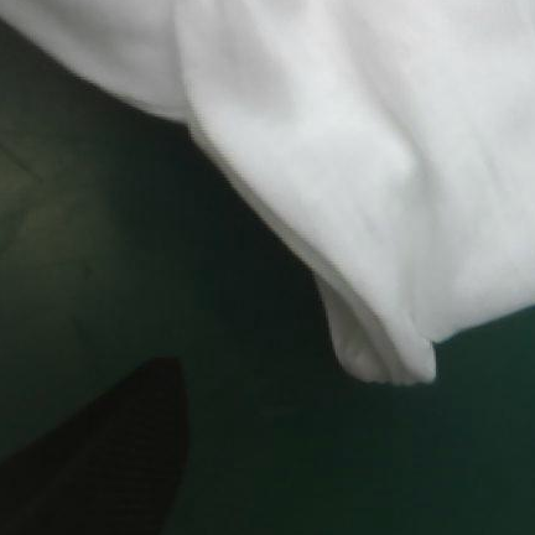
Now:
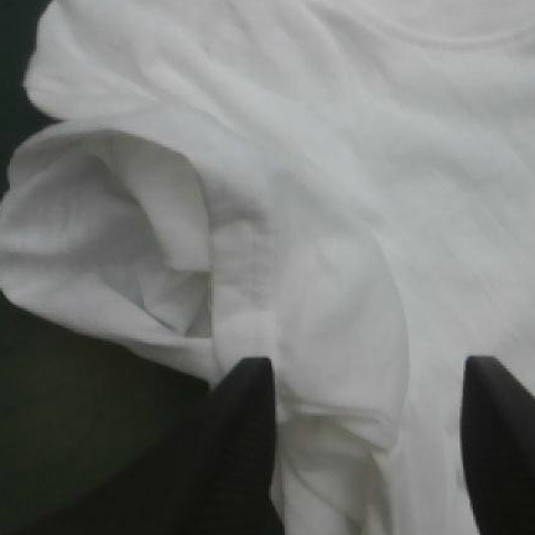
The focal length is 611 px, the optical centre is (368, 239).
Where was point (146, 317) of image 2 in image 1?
out of view
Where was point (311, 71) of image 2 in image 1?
out of view
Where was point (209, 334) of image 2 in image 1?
out of view
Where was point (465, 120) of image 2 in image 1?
out of view
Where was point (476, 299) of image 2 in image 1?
out of view
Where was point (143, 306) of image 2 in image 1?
out of view
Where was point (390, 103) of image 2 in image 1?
out of view
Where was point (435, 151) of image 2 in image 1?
out of view
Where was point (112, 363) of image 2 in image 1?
out of view
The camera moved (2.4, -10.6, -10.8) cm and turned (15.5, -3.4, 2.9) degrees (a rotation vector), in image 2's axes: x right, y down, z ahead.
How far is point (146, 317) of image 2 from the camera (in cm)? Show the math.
In image 1: out of view, so can't triangulate
Depth ≈ 20.3 cm
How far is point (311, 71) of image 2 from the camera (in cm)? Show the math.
In image 1: out of view, so can't triangulate
Depth ≈ 22.6 cm
